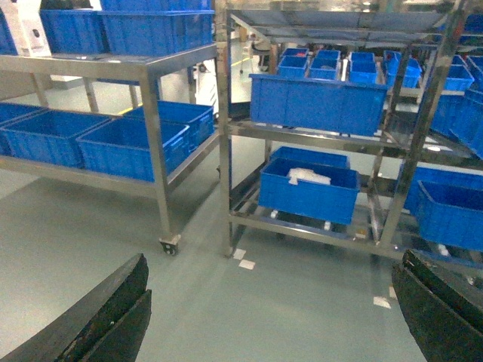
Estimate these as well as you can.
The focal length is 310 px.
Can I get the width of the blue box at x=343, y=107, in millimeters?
167
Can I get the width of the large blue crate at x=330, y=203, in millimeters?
408
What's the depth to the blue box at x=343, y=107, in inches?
41.3
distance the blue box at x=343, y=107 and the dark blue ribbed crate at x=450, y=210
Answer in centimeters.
59.4
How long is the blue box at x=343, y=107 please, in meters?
0.457
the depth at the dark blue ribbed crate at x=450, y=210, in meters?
1.171
